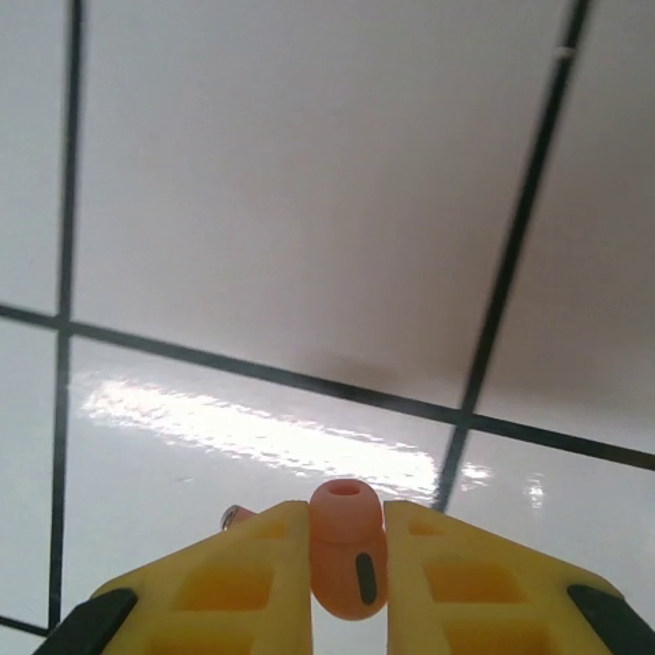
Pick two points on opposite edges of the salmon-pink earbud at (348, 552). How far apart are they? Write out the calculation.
Physical size: about 2.7 cm
Edge pixels: (346, 479), (350, 619)
Size in pixels = sqrt((350 - 346)^2 + (619 - 479)^2) = 140 px
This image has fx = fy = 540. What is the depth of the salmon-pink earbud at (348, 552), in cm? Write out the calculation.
Depth = focal length * physical size / size in pixels = 540 * 2.7 / 140 = 10.4 cm
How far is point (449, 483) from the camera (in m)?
0.130
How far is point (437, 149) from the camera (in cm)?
10.9
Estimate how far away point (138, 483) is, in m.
0.143
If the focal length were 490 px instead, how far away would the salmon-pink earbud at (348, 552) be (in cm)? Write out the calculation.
Depth = focal length * physical size / size in pixels = 490 * 2.7 / 140 = 9.4 cm
